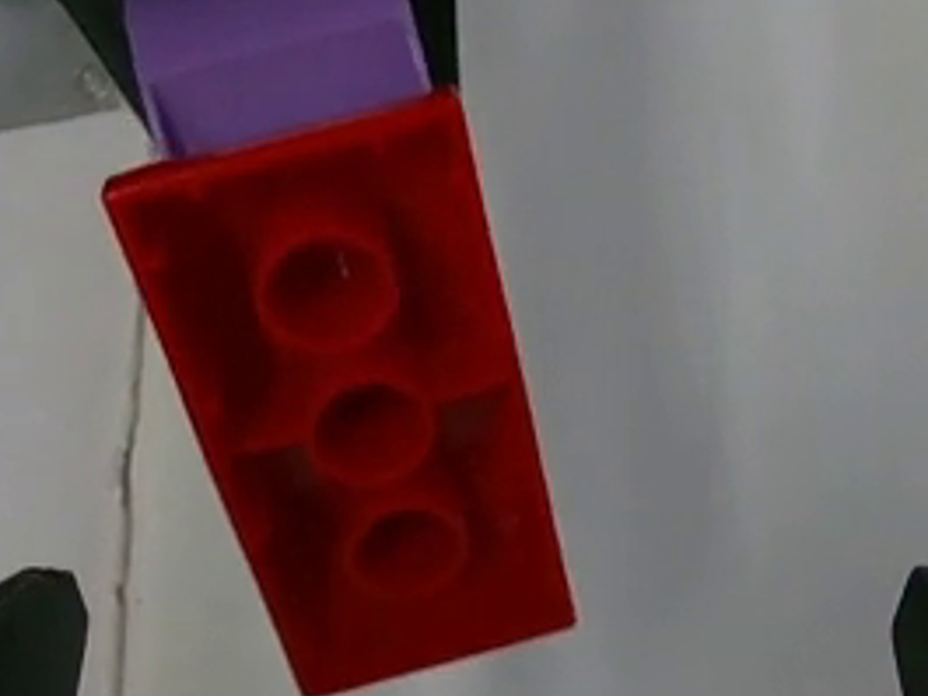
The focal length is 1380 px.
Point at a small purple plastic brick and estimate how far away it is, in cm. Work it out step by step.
Position in the image: (299, 40)
Endpoints: (142, 81), (409, 11)
Size in pixels = sqrt((409 - 142)^2 + (81 - 11)^2) = 276 px
Real size ≈ 3.1 cm
Depth = focal length * real size / size in pixels = 1380 * 3.1 / 276 = 15.5 cm
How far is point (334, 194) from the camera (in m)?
0.122
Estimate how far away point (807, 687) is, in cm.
34.7
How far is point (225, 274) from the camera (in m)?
0.125
